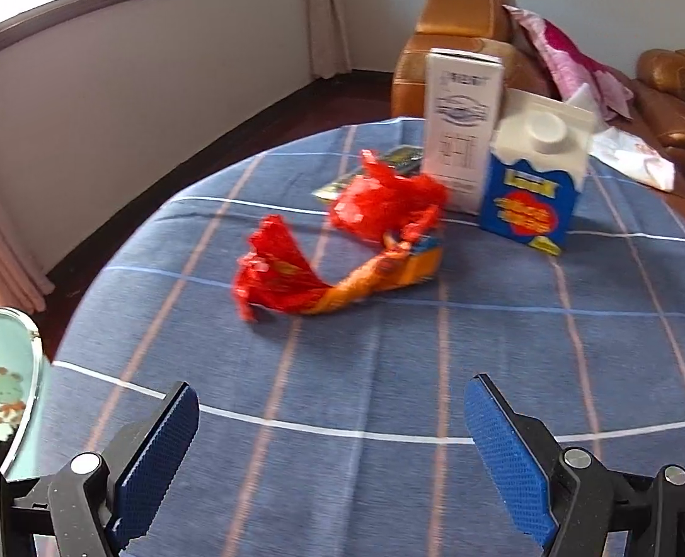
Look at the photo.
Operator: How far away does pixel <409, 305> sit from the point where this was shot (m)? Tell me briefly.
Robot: I'd estimate 0.248 m.
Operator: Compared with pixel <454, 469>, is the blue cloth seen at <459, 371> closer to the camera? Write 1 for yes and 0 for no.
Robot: 0
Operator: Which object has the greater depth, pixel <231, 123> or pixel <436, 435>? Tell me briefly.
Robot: Pixel <231, 123> is the more distant one.
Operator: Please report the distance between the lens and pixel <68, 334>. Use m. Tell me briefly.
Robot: I'd say 0.227 m.
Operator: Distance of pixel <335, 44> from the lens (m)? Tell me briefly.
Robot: About 2.166 m.
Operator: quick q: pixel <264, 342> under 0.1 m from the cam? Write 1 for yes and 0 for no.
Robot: 0
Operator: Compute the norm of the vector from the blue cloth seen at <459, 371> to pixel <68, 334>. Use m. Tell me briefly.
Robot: It comes to 0.264 m.
